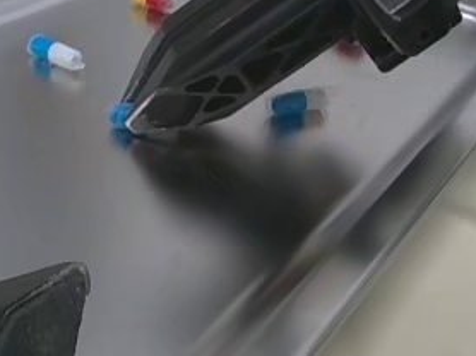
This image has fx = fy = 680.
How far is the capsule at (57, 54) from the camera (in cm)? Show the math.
Real size: about 2.2 cm
Edges: (29, 41), (83, 66)
Size in the image = sqrt((83 - 29)^2 + (66 - 41)^2) = 60 px
Distance from the camera = focal length * real size / size in the image = 680 * 2.2 / 60 = 24.9 cm
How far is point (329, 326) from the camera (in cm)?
12.5
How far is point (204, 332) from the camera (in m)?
0.15
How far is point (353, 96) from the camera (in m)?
0.24
